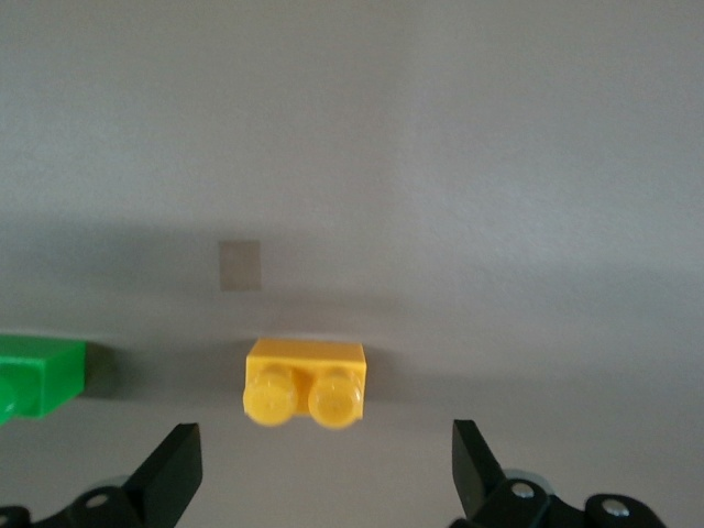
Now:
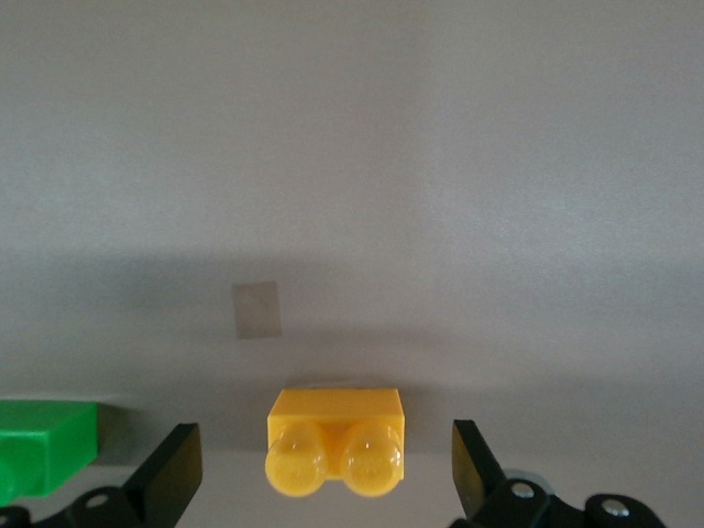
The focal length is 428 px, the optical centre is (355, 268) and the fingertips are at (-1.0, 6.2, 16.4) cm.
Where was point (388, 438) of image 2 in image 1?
[351, 382]
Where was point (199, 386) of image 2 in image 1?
[183, 331]
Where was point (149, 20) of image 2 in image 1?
out of view
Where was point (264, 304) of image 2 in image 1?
[247, 260]
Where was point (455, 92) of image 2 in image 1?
[433, 84]
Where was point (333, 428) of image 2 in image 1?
[303, 371]
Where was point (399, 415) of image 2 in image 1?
[362, 364]
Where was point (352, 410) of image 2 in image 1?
[321, 358]
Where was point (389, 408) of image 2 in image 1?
[354, 358]
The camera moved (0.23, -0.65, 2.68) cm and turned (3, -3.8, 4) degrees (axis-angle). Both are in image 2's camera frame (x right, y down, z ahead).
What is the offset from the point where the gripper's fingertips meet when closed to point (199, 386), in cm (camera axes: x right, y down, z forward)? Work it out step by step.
In image 1: (183, 331)
Lens distortion: small
Corrected for the turn = (183, 331) rotated by (-3, 3.8, -4) degrees = (219, 363)
Parallax in y = 363 - 386 = -23 px
Pixels from centre = 363 - 268 = 95 px
Depth = (focal length · move down - pixels from centre · move ahead) / parallax = (428 · (-0.65) - 95 · 2.68) / (-23) = (-278.2 - 254.6) / (-23) = -532.8 / (-23) = 23.2 cm
Right of the camera = (x - centre x) · depth / focal length = (199 - 355) · 23.2 / 428 = -8.5 cm
Down from the camera = (y - centre y) · depth / focal length = (386 - 268) · 23.2 / 428 = 6.4 cm
From the fingertips = (right, down, depth) - fingertips = (-8.5, 6.4, 23.2) - (-1.0, 6.2, 16.4) = (-7.5, 0.2, 6.8) cm
Is that point where the fingertips would close? no
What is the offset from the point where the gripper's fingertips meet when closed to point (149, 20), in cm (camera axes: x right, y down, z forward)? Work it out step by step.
In image 1: out of view, so can't triangulate
Depth by eye ≈ 22.1 cm
Right of the camera ≈ -10.8 cm
Down from the camera ≈ -13.0 cm
From the fingertips = (right, down, depth) - fingertips = (-10.8, -13.0, 22.1) - (-1.0, 6.2, 16.4) = (-9.8, -19.2, 5.7) cm
Is that point where the fingertips would close? no
